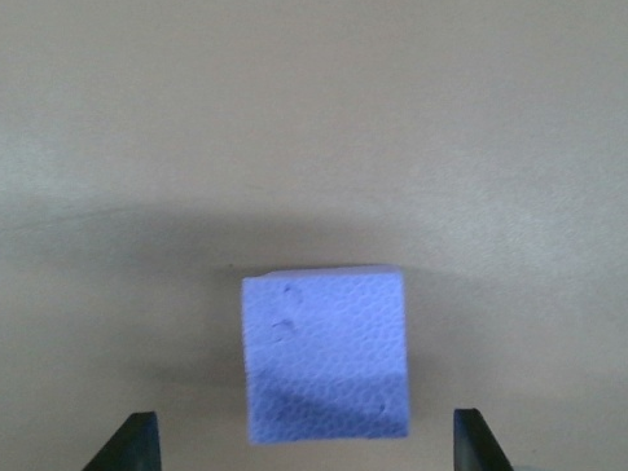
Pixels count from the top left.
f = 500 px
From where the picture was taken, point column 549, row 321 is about 23 cm away.
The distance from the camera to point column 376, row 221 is 24 cm.
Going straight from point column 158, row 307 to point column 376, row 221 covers 11 cm.
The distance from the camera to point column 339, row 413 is 18 cm.
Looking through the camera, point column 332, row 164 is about 24 cm away.
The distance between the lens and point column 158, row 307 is 25 cm.
